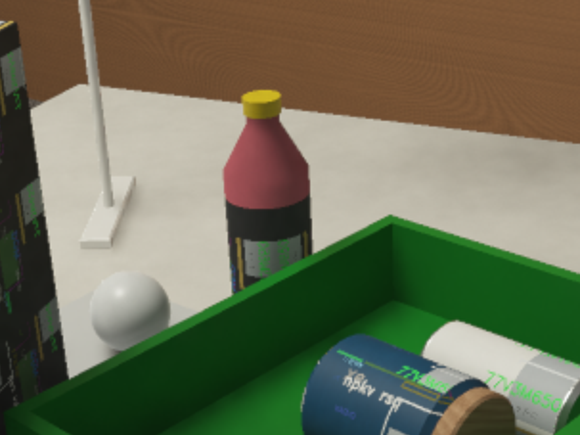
**Which object, the ball at (129,309) or the spot at (571,154), has more distance to the camera? Answer in a sentence.**
The spot at (571,154) is deeper.

**Can you tell how far the spot at (305,343) is from the camera? Roughly is fine. Answer in a sentence.**
The camera is 41 inches from the spot at (305,343).

**What is the depth value of the bottle at (265,196)? Roughly is fine. Answer in a sentence.**
That's 40 inches.

**what is distance of the spot at (265,223) to the camera
Roughly is fine. Answer in a sentence.**
Its depth is about 41 inches.

**Next: the spot at (148,353) or the spot at (180,305), which is closer to the camera? Tell me briefly.**
The spot at (148,353), it seems.

**Roughly how far is the ball at (129,309) from the spot at (305,343) in the actual scene? Roughly is fine. Tell me briefly.**
Approximately 6 inches.

**Can you tell how far the spot at (278,426) is from the camera? Roughly is fine. Tell me briefly.**
Somewhere near 38 inches.

**depth from camera for the spot at (77,340)
Roughly is fine. Answer in a sentence.**
It's about 43 inches away.

